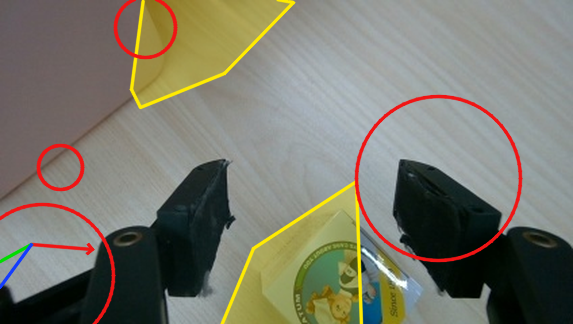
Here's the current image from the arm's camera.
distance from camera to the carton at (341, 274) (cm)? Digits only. 11.7
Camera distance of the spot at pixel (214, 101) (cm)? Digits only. 18.8
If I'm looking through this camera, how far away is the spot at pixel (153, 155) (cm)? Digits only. 17.7
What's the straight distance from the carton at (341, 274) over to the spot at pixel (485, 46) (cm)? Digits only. 21.1
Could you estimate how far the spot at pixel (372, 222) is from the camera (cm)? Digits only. 18.1
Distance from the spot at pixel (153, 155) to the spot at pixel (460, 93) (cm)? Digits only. 21.1
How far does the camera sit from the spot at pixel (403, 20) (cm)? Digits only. 21.8
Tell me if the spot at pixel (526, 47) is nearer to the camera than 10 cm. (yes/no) no
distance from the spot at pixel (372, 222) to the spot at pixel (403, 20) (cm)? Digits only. 15.1
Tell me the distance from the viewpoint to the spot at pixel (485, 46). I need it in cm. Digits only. 22.0
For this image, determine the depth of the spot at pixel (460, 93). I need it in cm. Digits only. 20.8
